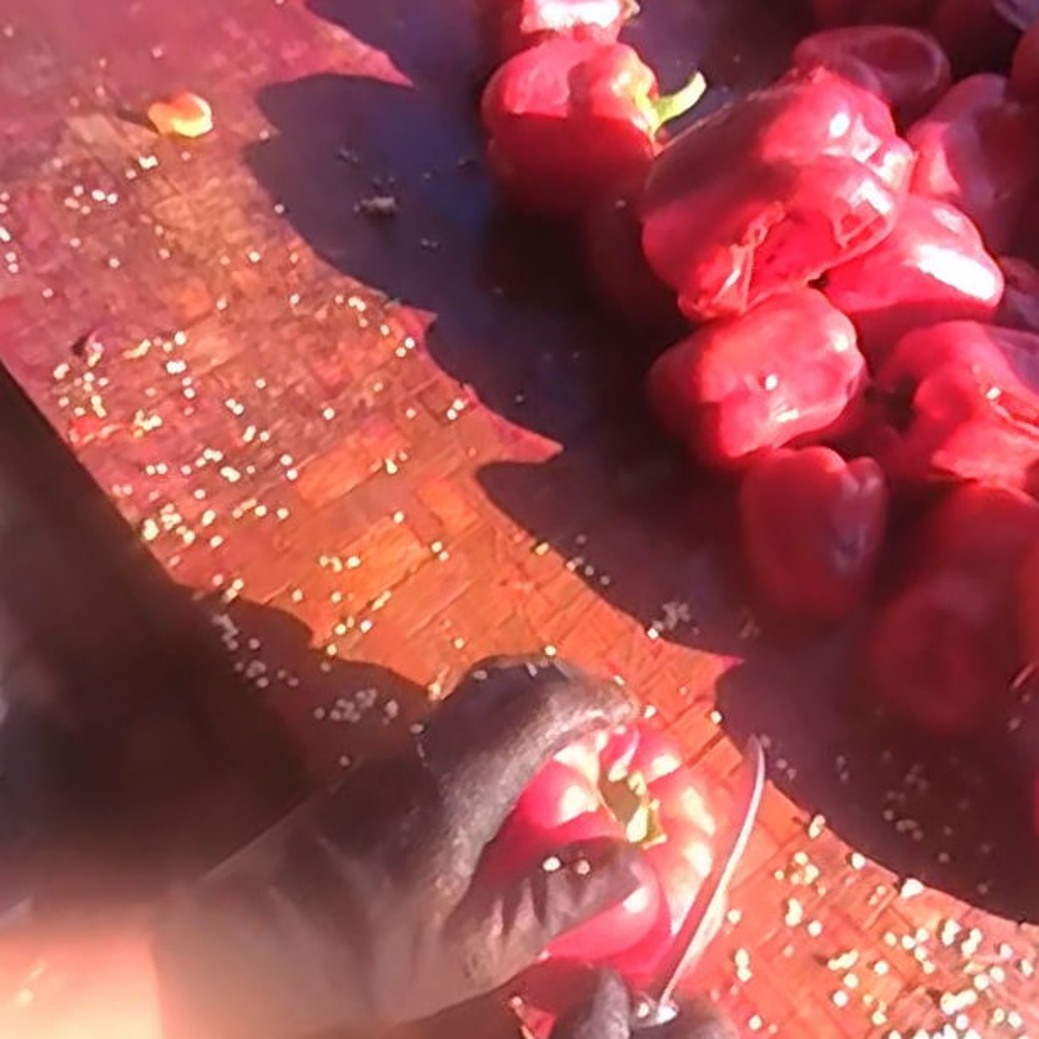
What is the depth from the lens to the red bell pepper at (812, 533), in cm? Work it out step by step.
Edges: (812, 446), (812, 620)
Physical size across the view: about 7.9 cm
Size in the image = 620 - 446 = 174 px
Focal length: about 1090 px
Distance from the camera = focal length * physical size / size in the image = 1090 * 7.9 / 174 = 49.5 cm
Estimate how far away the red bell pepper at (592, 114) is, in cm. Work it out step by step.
Edges: (481, 94), (703, 93)
Physical size across the view: about 12.2 cm
Size in the image = sqrt((703 - 481)^2 + (94 - 93)^2) = 222 px
Distance from the camera = focal length * physical size / size in the image = 1090 * 12.2 / 222 = 59.9 cm
